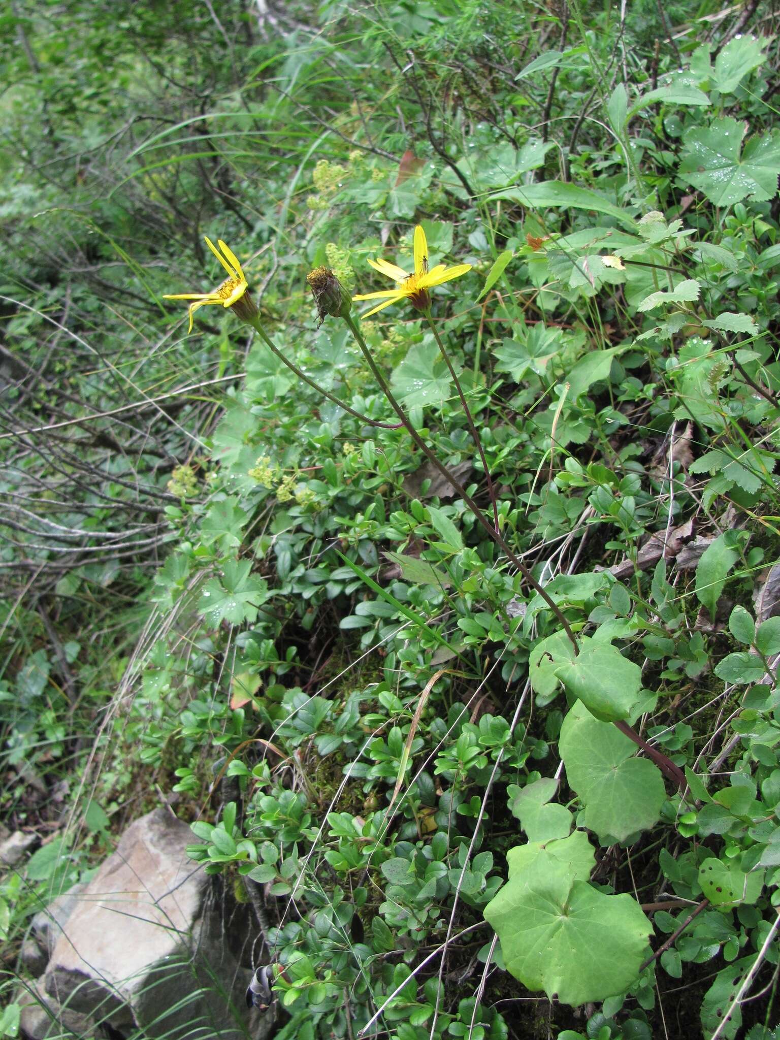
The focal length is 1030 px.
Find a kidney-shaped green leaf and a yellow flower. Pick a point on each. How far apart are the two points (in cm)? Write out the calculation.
Kidney-shaped green leaf: pixel (568, 931), depth ≈ 38.9 cm
Yellow flower: pixel (413, 281), depth ≈ 41.2 cm
Gap across the image ≈ 25.7 cm
Depth gap = 41.2 - 38.9 = 2.3 cm
Total distance = √(gap across the image² + depth gap²) = √(25.7² + 2.3²) = 25.8 cm
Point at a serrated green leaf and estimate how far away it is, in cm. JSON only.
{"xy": [610, 778], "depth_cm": 41.4}
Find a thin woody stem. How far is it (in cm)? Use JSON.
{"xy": [457, 485], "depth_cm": 42.4}
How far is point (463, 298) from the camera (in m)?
0.63
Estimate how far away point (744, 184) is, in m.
0.54
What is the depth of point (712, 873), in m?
0.41
